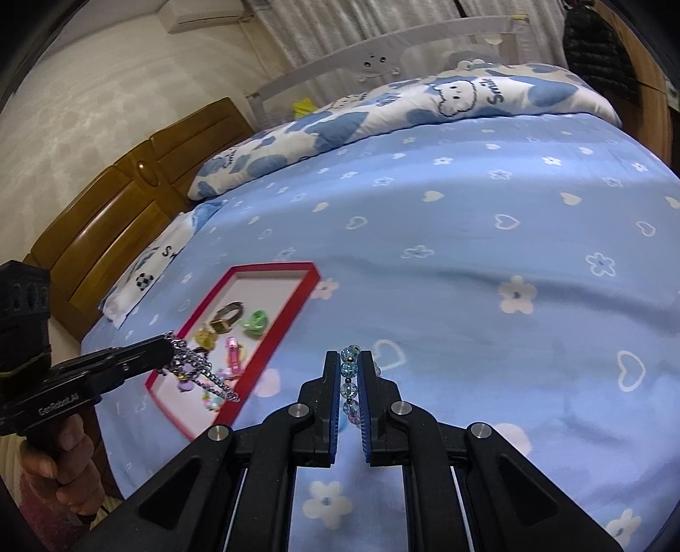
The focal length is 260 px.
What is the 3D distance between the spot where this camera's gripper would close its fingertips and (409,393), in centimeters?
11.7

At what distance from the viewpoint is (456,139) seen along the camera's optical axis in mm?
575

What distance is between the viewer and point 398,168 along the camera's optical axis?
55.5cm

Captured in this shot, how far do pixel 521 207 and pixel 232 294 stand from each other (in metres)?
0.519

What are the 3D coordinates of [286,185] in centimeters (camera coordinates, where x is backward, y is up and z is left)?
(-80.1, 34.7, 19.2)

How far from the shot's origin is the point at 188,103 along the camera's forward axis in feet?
3.943

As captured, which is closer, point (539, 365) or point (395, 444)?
point (395, 444)

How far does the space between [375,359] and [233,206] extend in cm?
90.5

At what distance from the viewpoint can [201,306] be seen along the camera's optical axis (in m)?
0.430

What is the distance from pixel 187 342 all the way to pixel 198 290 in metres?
0.191

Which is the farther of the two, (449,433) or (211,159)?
(211,159)

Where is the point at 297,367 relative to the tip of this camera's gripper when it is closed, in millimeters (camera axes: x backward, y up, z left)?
(-156, -51, 55)

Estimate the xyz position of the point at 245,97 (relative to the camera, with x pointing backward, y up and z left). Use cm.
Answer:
(-156.5, 155.4, 80.0)

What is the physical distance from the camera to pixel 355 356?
0.415 feet

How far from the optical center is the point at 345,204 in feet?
1.718

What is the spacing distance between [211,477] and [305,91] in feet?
6.193

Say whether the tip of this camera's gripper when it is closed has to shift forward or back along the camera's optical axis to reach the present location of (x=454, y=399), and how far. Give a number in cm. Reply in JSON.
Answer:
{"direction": "forward", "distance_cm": 6.4}

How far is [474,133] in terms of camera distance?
56.9cm

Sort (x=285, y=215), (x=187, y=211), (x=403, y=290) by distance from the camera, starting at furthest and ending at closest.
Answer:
(x=187, y=211)
(x=285, y=215)
(x=403, y=290)

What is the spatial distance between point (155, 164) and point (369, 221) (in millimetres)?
1404

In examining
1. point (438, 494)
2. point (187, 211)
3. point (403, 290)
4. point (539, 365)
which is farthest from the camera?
point (187, 211)

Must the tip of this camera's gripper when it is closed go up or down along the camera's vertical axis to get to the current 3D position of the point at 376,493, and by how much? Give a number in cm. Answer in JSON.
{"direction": "down", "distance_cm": 12.0}

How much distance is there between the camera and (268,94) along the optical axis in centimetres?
141.1

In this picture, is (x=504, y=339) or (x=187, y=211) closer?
(x=504, y=339)

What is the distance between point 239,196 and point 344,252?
0.801m

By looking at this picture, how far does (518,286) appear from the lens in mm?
236

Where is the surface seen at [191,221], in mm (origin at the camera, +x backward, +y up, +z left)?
(-946, 294, 651)
